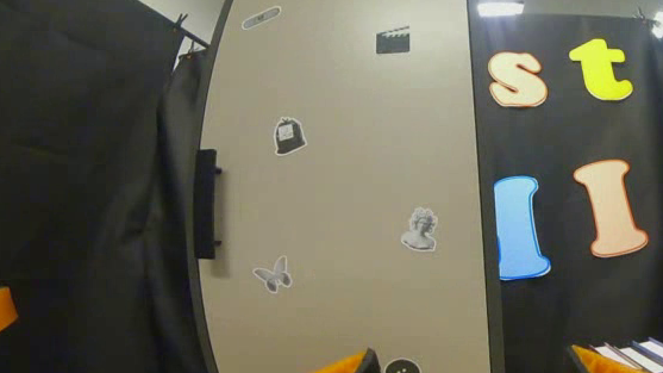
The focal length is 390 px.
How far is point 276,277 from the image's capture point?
1.510 ft

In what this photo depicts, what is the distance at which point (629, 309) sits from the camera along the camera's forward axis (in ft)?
2.532

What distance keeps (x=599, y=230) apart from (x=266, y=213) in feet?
3.073

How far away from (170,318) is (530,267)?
3.761 feet

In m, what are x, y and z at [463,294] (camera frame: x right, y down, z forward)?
(0.141, 0.140, 0.390)

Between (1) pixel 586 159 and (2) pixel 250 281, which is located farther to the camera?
(1) pixel 586 159

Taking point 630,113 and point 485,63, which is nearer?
point 485,63

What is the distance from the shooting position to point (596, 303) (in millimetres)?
845

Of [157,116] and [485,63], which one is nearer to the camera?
[485,63]

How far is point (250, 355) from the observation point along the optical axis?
1.512 ft

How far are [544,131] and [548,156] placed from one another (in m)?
0.096

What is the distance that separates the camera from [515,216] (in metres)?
0.986

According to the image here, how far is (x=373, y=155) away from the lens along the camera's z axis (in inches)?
17.44

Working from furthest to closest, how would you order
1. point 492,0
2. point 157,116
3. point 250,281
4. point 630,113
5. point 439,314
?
1. point 492,0
2. point 157,116
3. point 630,113
4. point 250,281
5. point 439,314

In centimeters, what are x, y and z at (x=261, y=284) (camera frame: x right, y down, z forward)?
(-9.6, 13.6, 46.6)

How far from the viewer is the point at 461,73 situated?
424 mm

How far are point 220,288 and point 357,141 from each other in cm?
28.4

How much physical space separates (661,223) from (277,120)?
3.228 feet

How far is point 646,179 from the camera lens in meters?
0.794

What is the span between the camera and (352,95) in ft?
1.517

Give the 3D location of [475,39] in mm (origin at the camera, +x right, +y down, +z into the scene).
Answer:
(169, -213, 421)

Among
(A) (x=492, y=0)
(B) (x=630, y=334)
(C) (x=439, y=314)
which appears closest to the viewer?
(C) (x=439, y=314)

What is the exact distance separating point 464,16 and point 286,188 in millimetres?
341
